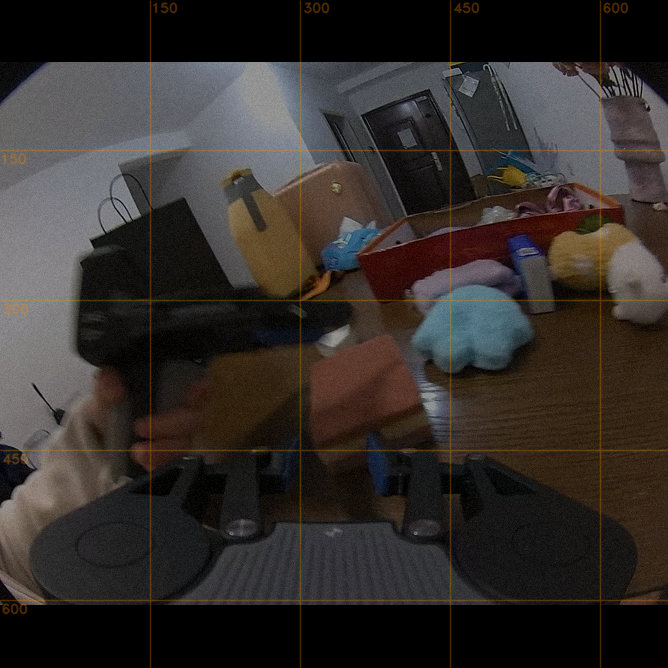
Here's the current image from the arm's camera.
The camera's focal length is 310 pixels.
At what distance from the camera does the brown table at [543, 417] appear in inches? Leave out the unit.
5.9
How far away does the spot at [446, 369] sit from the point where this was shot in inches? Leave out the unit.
8.5
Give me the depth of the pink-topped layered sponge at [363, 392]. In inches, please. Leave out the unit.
7.4
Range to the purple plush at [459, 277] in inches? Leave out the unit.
10.5
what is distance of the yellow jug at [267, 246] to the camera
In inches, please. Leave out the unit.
24.2
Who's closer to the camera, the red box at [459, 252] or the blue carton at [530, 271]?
blue carton
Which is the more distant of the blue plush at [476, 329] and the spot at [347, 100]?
spot at [347, 100]
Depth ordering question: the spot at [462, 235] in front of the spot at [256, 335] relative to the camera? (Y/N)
N
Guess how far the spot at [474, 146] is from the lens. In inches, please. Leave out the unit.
87.2
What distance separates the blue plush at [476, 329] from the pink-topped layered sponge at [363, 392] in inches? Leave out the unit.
3.7
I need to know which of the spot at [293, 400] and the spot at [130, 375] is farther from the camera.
spot at [293, 400]
